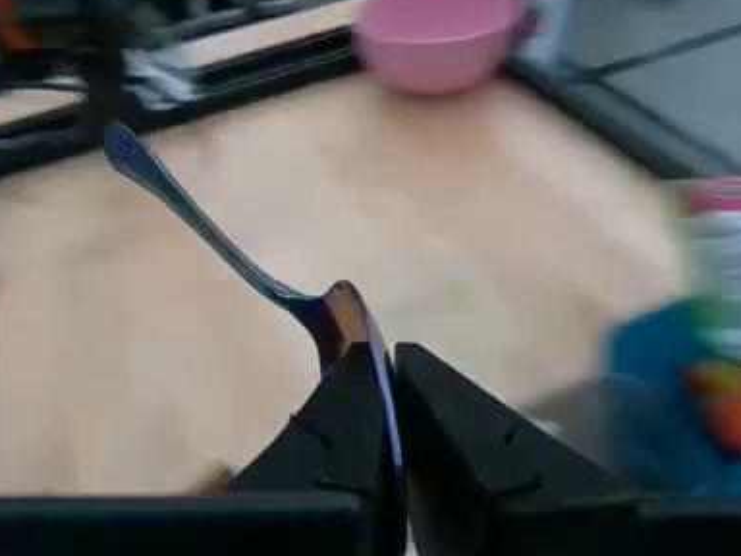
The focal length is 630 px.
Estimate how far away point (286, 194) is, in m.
0.512
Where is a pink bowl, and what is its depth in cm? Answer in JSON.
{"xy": [439, 22], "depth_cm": 62.2}
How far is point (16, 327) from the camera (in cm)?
43.7
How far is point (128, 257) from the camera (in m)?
0.477
